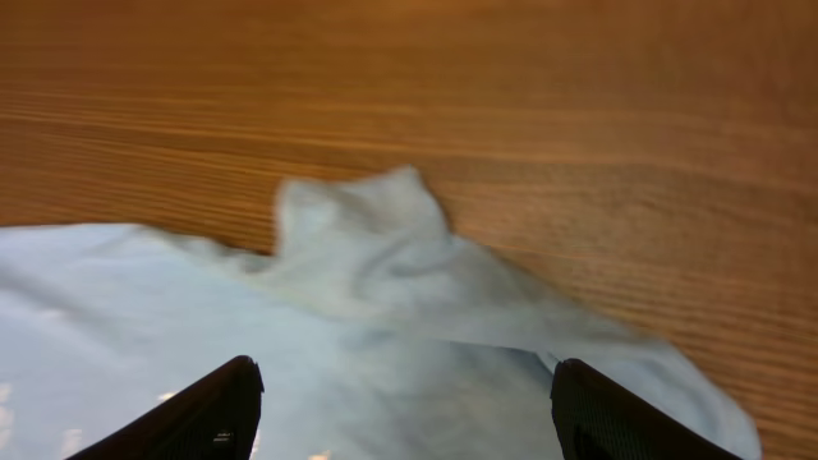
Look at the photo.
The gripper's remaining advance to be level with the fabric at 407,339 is 8.6 cm.
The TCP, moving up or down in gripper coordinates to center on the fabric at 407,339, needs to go 5.9 cm down.
